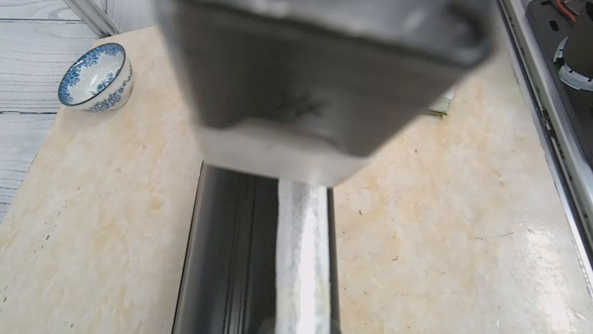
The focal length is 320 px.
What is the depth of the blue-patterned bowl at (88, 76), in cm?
47.6
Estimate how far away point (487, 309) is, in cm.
25.0
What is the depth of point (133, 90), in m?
0.517
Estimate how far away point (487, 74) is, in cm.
34.9
